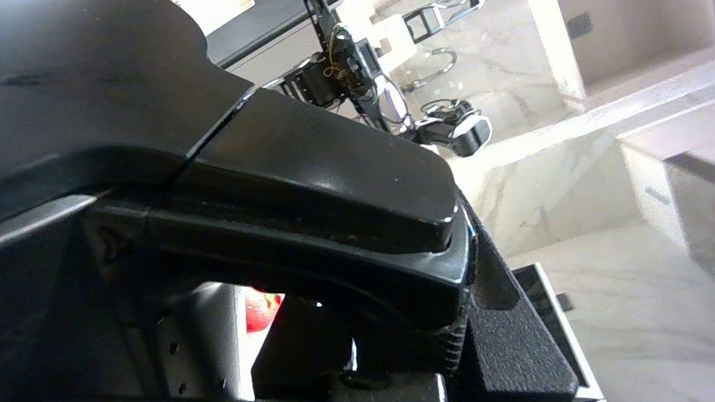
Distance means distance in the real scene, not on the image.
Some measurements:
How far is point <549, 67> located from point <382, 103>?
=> Around 1.06 meters, point to point.
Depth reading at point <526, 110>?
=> I'd say 1.94 meters.
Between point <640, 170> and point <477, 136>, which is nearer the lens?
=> Point <477, 136> is the nearer one.
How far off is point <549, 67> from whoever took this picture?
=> Close to 1.85 meters.
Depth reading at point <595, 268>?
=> Its depth is about 1.32 meters.
